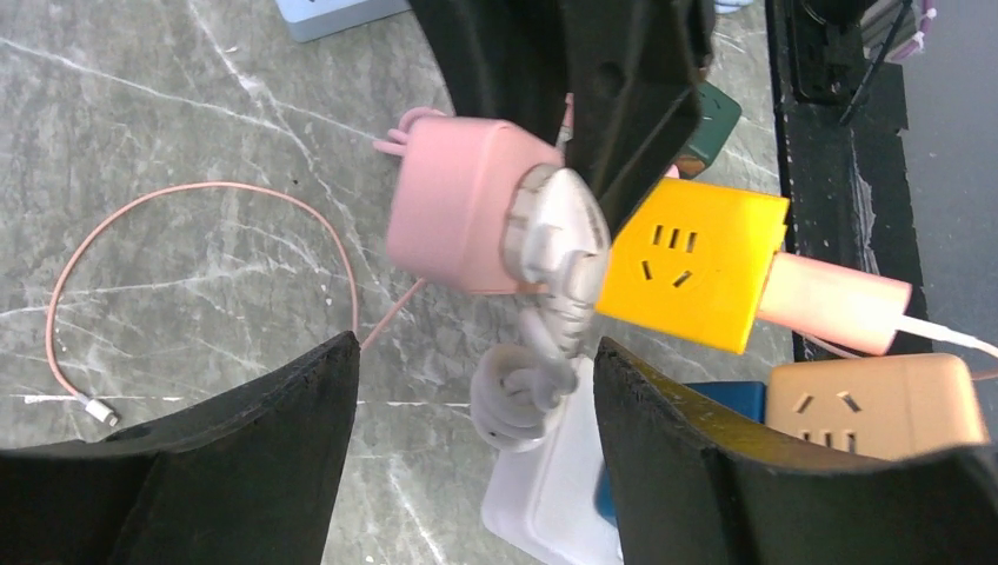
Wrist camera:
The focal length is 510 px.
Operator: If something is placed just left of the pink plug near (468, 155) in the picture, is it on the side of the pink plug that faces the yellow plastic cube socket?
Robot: no
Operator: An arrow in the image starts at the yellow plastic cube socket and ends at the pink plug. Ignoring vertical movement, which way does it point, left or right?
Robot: left
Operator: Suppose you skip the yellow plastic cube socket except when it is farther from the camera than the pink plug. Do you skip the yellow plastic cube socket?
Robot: no
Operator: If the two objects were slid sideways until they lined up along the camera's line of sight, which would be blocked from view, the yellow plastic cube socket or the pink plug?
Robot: the yellow plastic cube socket
